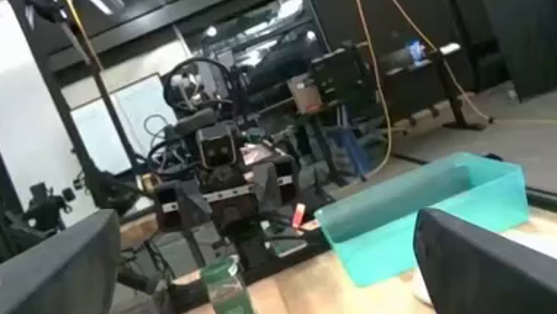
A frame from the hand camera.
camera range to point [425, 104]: 4.92 metres.
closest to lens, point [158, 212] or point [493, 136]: Point [158, 212].
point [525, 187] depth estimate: 0.62 metres.
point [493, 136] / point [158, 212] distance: 4.29 metres.
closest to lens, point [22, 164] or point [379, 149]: Point [22, 164].
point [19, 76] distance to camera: 3.60 metres.
